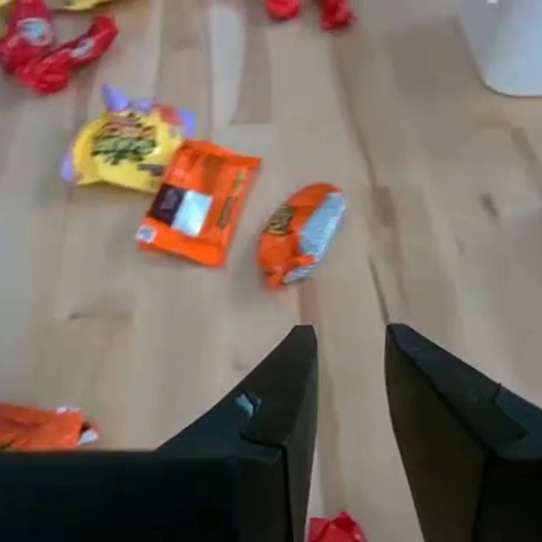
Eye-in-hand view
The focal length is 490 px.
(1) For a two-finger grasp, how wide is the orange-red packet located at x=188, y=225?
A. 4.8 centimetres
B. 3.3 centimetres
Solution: A
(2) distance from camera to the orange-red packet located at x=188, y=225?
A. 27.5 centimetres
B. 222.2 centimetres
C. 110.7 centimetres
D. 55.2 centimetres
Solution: A
